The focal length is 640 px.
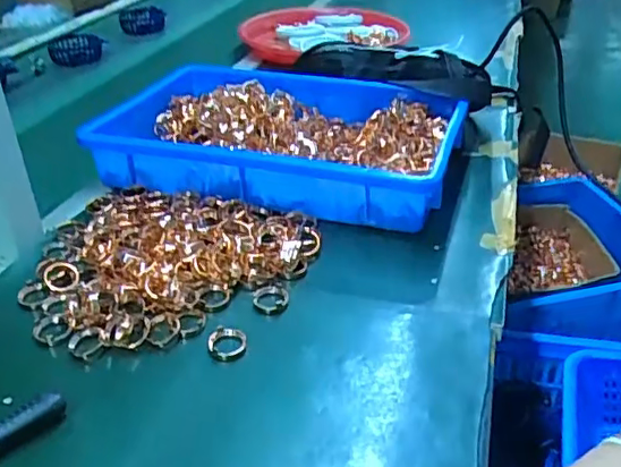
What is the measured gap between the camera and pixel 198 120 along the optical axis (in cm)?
68.9

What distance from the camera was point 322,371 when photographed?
436 mm

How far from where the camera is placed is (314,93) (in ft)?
2.38

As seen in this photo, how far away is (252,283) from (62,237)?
0.588ft

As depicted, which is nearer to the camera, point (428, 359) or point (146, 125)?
point (428, 359)

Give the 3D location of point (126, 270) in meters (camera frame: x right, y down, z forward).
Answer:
(-0.142, 0.028, 0.494)

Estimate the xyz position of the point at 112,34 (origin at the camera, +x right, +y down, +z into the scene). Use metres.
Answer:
(-0.339, -0.341, 1.094)

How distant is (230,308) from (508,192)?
1.071 feet

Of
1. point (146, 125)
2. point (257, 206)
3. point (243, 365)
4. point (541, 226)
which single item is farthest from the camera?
point (541, 226)

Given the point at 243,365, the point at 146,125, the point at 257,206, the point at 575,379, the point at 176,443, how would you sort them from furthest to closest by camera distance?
the point at 575,379 → the point at 146,125 → the point at 257,206 → the point at 243,365 → the point at 176,443

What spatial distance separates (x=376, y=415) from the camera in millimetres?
406

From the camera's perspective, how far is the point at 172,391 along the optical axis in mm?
424

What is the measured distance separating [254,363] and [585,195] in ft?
4.16

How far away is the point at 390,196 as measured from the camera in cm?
55.1

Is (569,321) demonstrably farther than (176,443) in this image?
Yes

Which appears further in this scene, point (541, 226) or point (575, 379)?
point (541, 226)

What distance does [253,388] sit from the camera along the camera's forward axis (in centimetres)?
42.8

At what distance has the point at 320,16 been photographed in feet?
3.42

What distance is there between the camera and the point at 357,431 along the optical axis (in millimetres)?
396

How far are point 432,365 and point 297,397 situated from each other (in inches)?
3.81

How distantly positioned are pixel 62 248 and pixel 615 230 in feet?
4.13

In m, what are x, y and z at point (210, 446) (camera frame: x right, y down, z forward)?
(-0.062, 0.131, 0.393)

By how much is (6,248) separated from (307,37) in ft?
1.93
